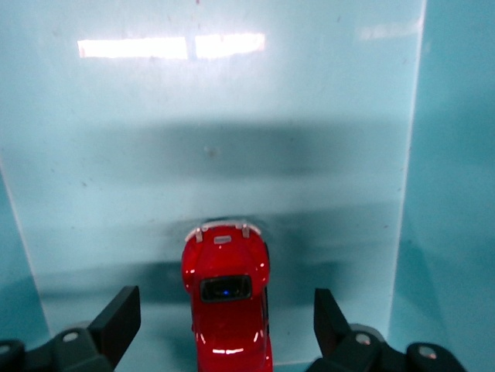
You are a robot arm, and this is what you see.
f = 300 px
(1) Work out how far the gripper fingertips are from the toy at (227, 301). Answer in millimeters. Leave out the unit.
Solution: 21
